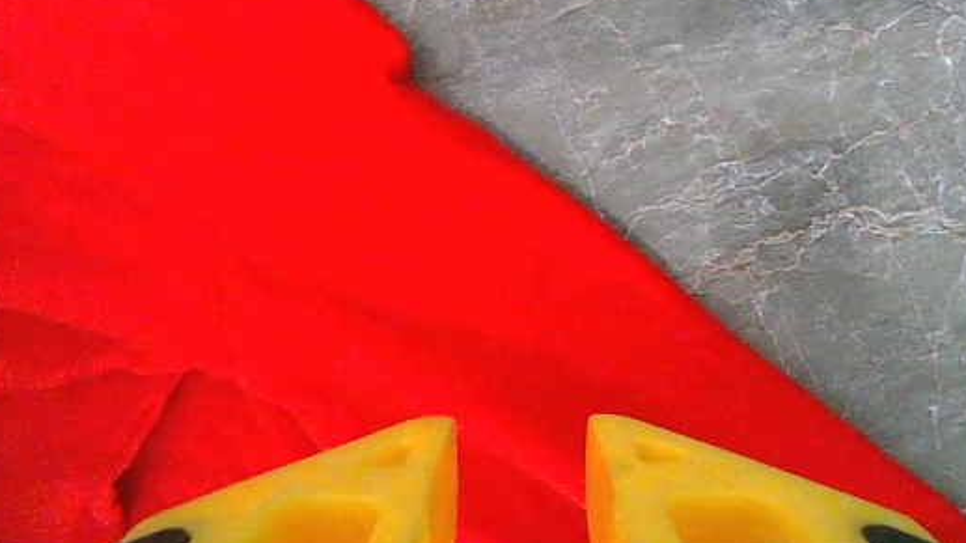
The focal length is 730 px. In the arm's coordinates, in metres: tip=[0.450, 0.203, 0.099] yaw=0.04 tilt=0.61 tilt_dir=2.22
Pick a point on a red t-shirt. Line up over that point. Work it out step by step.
Red t-shirt: pixel (194, 163)
Where the gripper would land: (641, 348)
Gap right in the image: about -0.119 m
Gap up in the image: about 0.043 m
Image right, in the arm's axes = (cos(yaw), sin(yaw)) = (cos(0.04), sin(0.04)) = (0.999, 0.040)
Image up, in the arm's axes = (-sin(yaw), cos(yaw)) = (-0.040, 0.999)
Move = gap right * image right + gap up * image up = -0.119 * (0.999, 0.040) + 0.043 * (-0.040, 0.999) = (-0.121, 0.038) m
New position = tip + move = (0.450, 0.203) + (-0.121, 0.038) = (0.329, 0.241) m
Distance to move = sqrt((-0.121)^2 + 0.038^2) = 0.127 m
Lined up to begin with (within 0.02 m)? 0.127 >= 0.02, so no
